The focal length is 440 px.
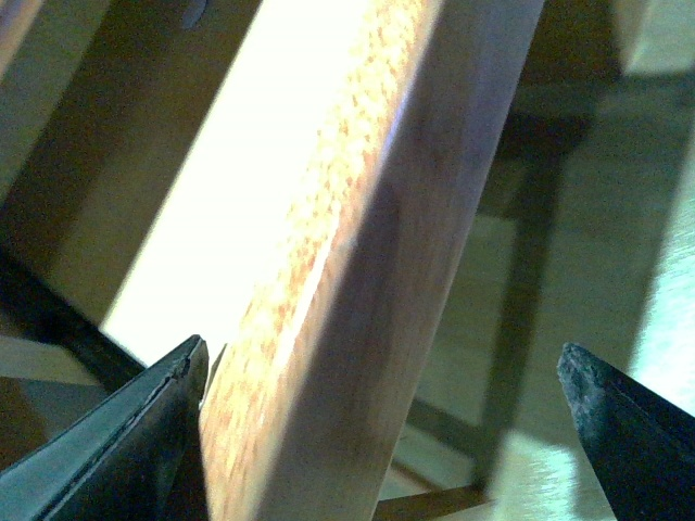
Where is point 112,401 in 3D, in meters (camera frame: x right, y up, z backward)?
(-0.041, -0.024, -0.076)

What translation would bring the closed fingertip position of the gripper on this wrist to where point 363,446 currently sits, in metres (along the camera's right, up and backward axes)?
(-0.006, -0.016, 0.012)

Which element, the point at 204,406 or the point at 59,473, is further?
the point at 204,406

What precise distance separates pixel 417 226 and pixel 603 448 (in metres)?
0.059

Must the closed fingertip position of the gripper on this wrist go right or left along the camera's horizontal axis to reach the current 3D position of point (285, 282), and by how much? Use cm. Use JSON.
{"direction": "left", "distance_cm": 2.0}

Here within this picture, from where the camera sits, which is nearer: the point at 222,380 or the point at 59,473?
the point at 59,473

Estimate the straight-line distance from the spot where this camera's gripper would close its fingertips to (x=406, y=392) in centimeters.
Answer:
0.9

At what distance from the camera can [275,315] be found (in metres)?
0.078

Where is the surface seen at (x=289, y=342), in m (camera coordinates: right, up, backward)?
(-0.010, -0.013, -0.074)

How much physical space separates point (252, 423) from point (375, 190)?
0.046 meters

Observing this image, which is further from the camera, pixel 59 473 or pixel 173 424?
pixel 173 424

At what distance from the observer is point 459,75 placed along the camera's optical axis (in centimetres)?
9.4

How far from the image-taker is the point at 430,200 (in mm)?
92

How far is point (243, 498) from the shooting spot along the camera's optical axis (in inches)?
2.87

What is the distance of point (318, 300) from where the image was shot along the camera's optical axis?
75 millimetres

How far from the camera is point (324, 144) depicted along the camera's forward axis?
0.086 metres

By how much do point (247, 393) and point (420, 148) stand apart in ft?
0.189

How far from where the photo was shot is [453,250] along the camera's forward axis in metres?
0.102

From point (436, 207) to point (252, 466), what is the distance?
62mm

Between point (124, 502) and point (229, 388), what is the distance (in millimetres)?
24

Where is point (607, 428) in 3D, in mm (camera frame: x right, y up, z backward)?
(52, -32, -85)

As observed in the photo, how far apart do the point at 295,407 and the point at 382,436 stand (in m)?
0.029

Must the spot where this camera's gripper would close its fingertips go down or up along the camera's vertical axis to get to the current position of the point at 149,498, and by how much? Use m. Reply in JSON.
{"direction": "down", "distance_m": 0.020}

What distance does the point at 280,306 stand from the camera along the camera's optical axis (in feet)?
0.255

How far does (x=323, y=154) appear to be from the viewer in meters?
0.085
